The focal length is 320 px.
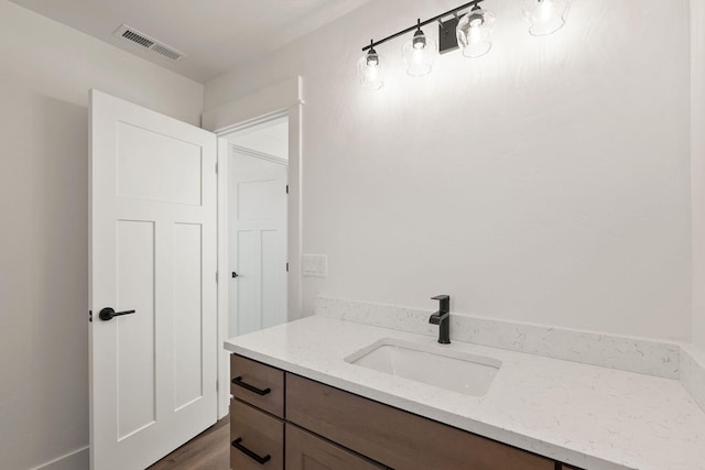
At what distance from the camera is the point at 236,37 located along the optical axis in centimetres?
185

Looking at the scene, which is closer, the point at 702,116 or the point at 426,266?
the point at 702,116

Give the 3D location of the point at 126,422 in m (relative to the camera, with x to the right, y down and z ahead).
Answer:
(-1.19, 0.99, 1.68)

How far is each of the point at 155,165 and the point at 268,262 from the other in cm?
140

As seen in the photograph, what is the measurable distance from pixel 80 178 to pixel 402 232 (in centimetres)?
180

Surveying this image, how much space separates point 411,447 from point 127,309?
1641 millimetres

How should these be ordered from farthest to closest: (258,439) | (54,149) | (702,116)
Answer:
(54,149) → (258,439) → (702,116)

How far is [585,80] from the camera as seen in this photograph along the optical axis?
105 centimetres

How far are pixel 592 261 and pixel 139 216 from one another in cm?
209

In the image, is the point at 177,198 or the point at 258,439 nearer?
the point at 258,439

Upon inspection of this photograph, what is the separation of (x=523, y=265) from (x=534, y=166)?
0.35 metres

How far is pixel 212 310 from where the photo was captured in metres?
2.20

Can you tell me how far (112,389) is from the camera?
5.34 feet

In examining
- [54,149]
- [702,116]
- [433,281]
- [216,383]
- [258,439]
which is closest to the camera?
[702,116]

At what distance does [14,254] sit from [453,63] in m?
2.22

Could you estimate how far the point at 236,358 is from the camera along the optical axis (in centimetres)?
122

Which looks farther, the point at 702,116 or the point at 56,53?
the point at 56,53

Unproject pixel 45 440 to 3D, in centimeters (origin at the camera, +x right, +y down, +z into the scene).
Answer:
(-156, 105, 162)

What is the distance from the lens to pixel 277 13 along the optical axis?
1659mm

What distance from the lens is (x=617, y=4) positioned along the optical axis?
3.29 ft

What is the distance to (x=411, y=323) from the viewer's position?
137 centimetres

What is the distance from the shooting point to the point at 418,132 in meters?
1.39

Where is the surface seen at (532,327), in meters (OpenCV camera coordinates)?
(0.63, 0.32, 1.11)
